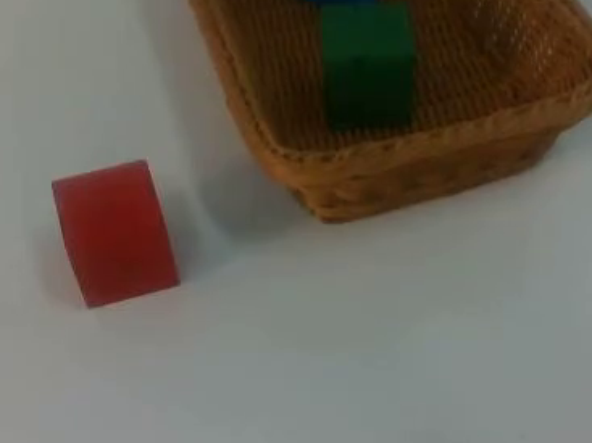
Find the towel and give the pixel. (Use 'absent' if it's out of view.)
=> absent
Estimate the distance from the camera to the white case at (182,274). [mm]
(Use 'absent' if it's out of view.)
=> absent
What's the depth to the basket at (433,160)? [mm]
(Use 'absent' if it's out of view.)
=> 483 mm
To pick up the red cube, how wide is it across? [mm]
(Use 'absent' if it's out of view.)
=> 49 mm
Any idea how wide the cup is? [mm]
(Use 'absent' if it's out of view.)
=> absent
